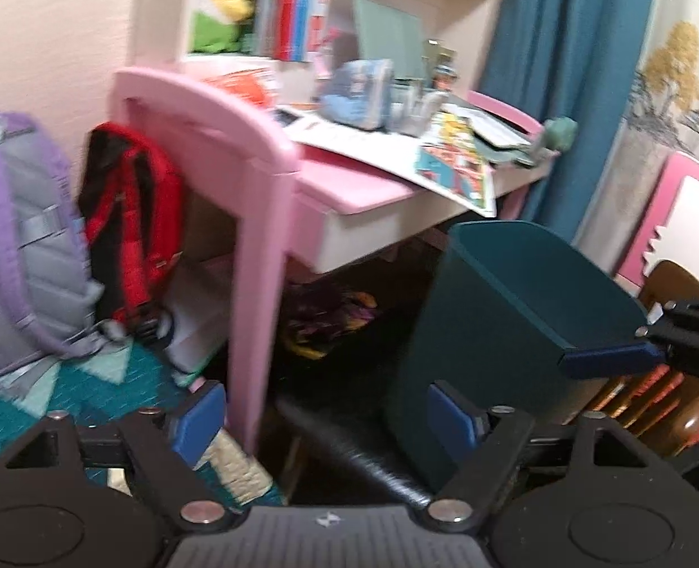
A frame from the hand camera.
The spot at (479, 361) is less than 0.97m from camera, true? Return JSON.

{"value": true}

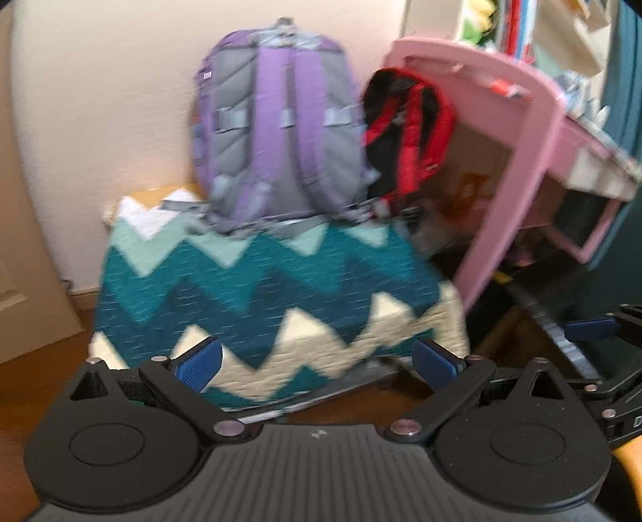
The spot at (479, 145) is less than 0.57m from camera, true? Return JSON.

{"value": false}

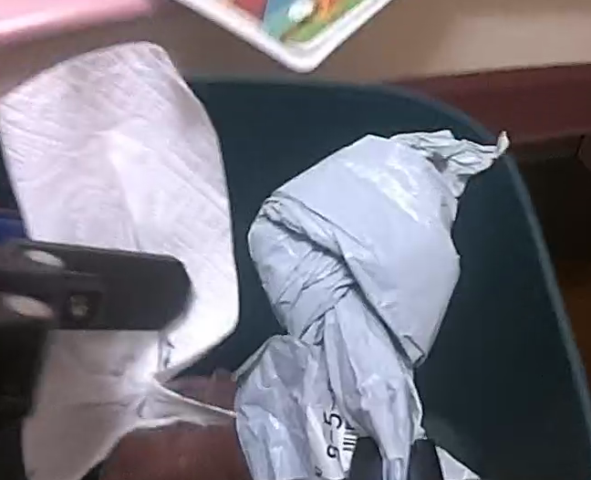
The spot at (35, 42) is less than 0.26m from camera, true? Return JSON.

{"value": false}

